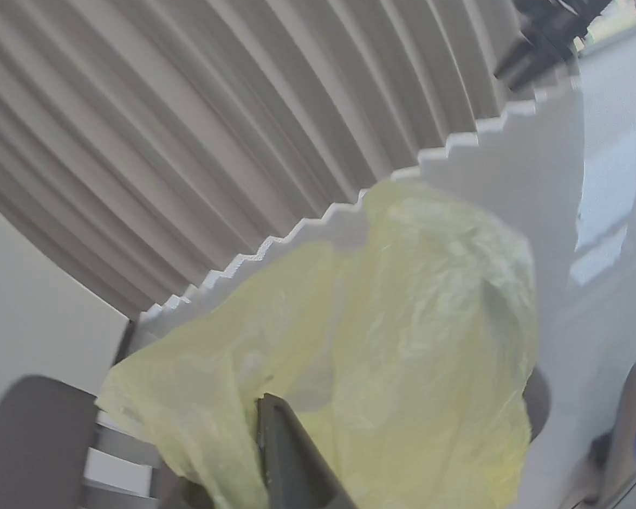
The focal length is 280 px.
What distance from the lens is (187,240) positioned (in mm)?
1524

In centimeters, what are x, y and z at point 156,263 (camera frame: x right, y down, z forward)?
(-101.9, 5.9, 159.1)

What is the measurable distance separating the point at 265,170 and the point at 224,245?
546mm

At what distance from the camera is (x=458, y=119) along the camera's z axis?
1326 millimetres

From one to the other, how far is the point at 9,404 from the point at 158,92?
1244mm

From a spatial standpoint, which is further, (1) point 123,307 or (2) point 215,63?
(1) point 123,307

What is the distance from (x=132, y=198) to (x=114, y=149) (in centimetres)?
30.5

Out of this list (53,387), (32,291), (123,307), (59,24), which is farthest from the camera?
(123,307)

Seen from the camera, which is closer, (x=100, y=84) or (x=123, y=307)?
(x=100, y=84)

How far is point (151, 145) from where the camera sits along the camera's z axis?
1123mm

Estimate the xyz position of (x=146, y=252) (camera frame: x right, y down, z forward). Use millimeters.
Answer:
(-1052, -11, 1526)

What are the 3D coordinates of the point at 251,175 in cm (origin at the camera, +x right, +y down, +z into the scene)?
(-32.9, -40.3, 137.2)

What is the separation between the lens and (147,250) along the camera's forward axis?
1.524 metres

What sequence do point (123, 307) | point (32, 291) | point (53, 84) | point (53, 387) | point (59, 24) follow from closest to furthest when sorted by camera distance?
point (53, 387), point (59, 24), point (53, 84), point (32, 291), point (123, 307)

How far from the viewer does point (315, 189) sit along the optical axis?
1.491 m

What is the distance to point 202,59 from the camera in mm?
954

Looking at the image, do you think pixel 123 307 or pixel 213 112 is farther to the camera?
pixel 123 307

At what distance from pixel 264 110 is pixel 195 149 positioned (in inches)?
14.98

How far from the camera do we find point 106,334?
1600mm

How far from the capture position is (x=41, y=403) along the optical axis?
1.067ft

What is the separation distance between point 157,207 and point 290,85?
93.3cm

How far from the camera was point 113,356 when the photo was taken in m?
1.572

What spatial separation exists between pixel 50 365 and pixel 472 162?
2.594 m
